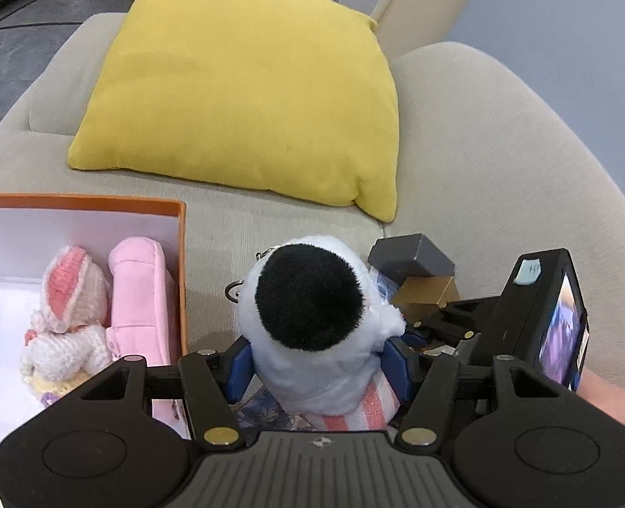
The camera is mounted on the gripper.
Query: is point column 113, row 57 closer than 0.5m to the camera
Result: yes
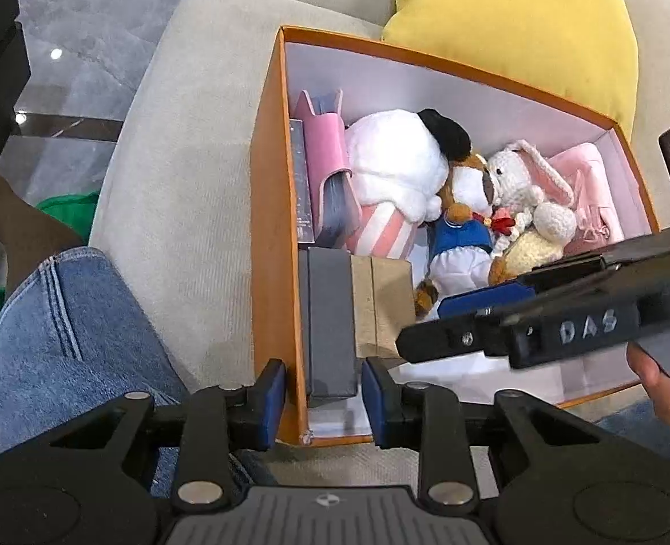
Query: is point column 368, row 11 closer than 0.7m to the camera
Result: yes
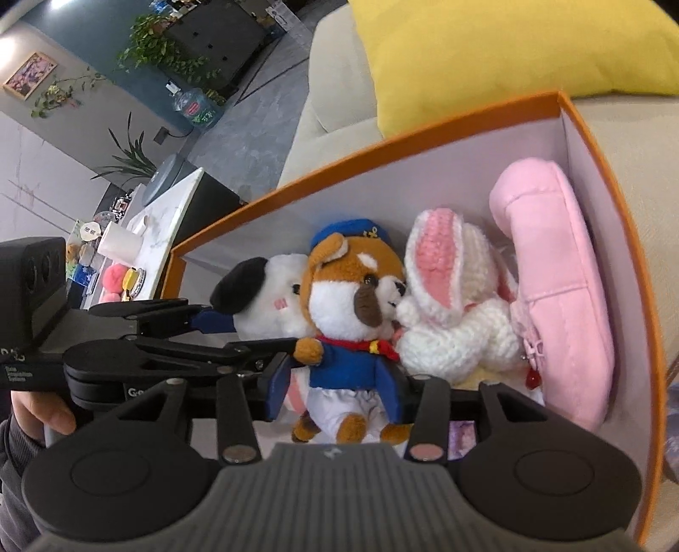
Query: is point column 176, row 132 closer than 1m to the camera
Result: no
